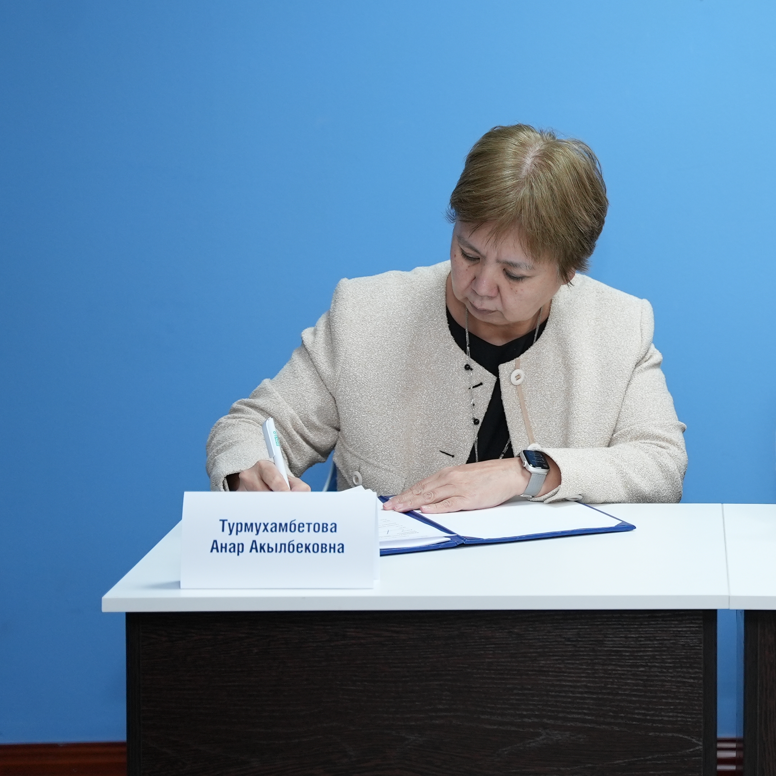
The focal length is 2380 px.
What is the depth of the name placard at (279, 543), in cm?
264.1
